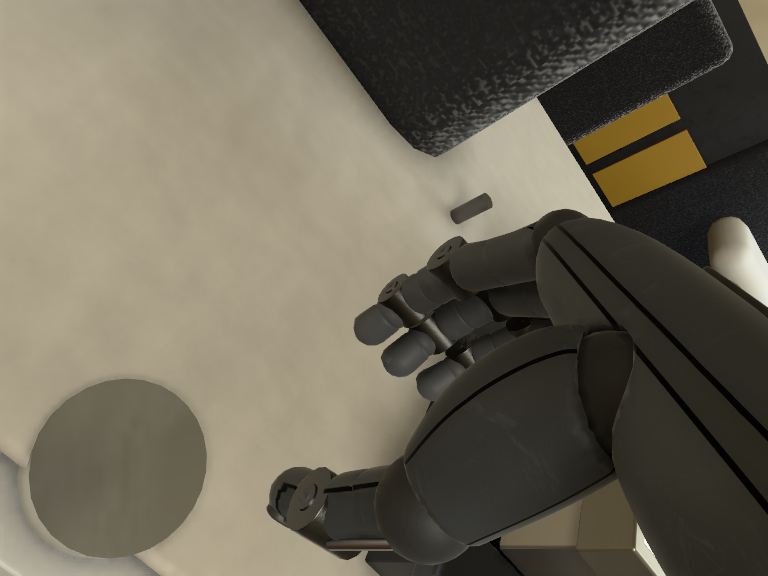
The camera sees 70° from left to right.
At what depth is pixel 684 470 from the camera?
0.198 feet

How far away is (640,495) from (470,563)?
251mm

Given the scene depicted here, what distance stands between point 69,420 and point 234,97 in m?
0.239

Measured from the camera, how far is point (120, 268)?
0.286 meters

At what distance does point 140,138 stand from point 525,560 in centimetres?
32.4

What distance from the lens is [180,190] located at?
0.327m

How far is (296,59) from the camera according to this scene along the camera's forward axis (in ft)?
1.458

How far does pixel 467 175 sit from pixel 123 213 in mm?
380

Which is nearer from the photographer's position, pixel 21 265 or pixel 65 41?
pixel 21 265

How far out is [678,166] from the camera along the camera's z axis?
2.177 m

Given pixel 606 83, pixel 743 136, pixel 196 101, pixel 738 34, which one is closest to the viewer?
pixel 196 101

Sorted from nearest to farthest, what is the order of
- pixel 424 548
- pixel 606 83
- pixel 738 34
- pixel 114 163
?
pixel 424 548 → pixel 114 163 → pixel 606 83 → pixel 738 34

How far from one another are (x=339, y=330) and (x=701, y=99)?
7.048ft

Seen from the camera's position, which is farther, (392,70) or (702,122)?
(702,122)

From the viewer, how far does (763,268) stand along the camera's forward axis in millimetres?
2010

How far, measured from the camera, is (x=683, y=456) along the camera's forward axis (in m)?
0.061

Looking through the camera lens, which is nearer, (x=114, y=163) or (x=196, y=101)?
(x=114, y=163)

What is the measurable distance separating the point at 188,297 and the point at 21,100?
12.8 cm

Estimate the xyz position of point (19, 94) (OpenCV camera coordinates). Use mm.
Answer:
(-185, -98, 278)

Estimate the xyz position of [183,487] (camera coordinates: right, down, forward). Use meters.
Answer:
(-0.099, 0.099, 0.271)

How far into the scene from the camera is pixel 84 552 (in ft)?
0.765

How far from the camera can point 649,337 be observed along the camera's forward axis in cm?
7.4

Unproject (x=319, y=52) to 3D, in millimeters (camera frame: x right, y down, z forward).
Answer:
(-55, -202, 470)
